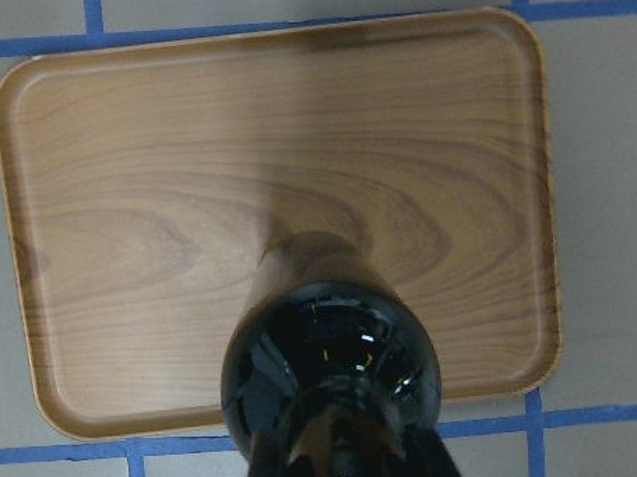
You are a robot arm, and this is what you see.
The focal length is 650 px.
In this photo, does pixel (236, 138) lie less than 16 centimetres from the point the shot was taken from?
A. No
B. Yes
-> A
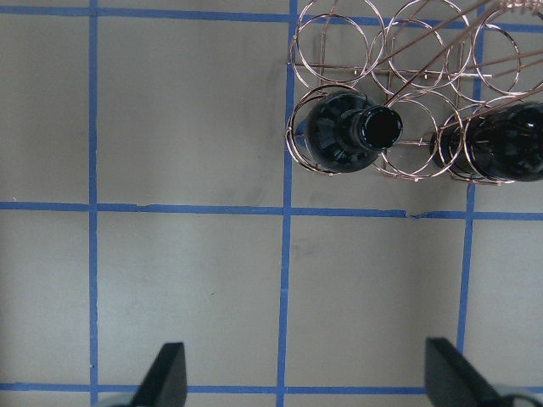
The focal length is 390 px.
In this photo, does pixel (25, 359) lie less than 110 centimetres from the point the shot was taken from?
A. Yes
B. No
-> A
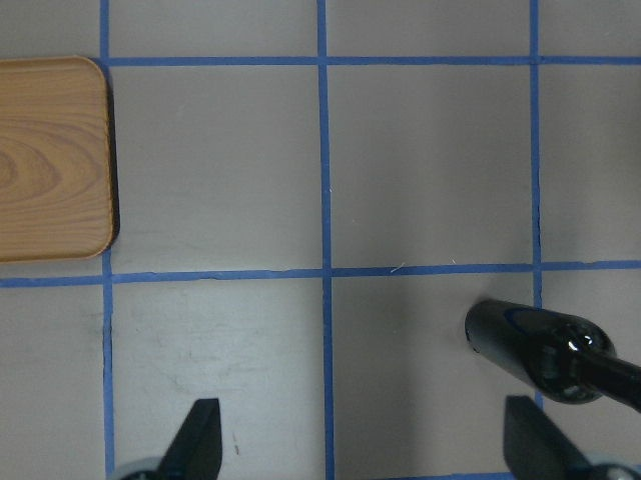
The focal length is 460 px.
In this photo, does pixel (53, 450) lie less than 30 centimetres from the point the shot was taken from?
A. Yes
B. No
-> B
